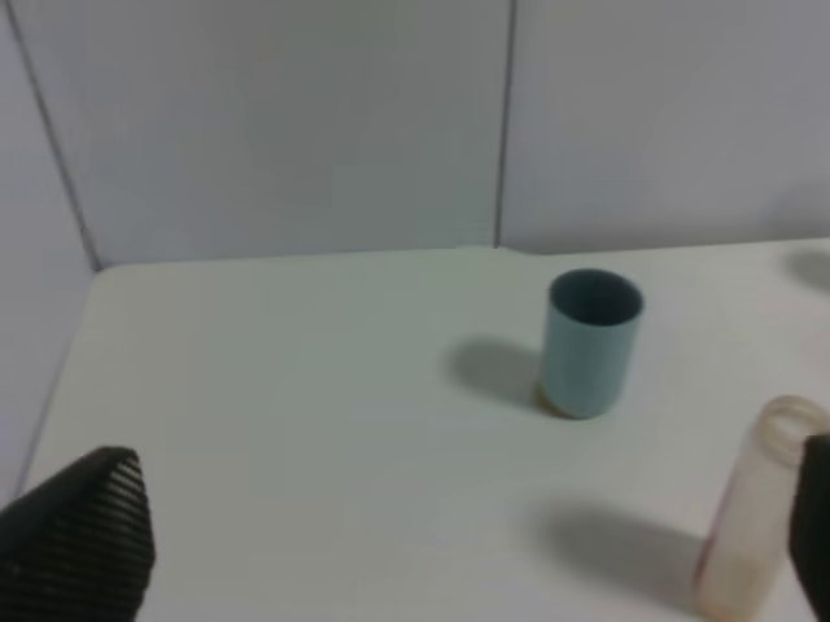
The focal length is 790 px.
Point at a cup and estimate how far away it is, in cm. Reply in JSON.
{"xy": [590, 342], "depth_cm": 53.5}
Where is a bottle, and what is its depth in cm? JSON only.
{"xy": [752, 520], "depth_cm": 41.6}
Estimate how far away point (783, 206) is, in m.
0.78
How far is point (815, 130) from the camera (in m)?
0.73
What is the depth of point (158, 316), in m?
0.70
